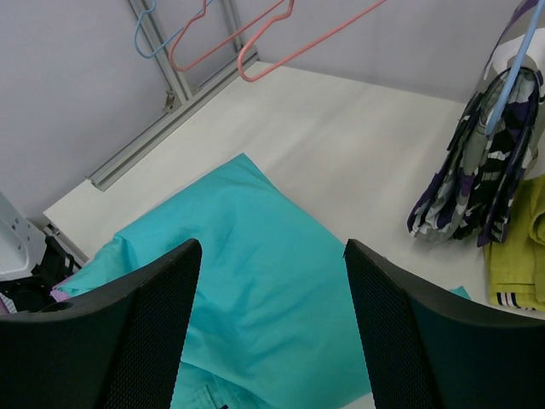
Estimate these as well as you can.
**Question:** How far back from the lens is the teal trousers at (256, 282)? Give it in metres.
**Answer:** approximately 0.372 metres

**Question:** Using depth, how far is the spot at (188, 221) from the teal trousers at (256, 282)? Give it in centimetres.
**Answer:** approximately 11.2 centimetres

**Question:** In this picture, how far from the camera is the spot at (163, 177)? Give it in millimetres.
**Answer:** approximately 725 millimetres

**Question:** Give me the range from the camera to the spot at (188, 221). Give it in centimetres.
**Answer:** approximately 40.2 centimetres

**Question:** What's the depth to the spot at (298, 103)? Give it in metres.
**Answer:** approximately 0.808 metres

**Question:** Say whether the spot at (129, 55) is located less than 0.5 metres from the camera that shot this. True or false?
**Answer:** false

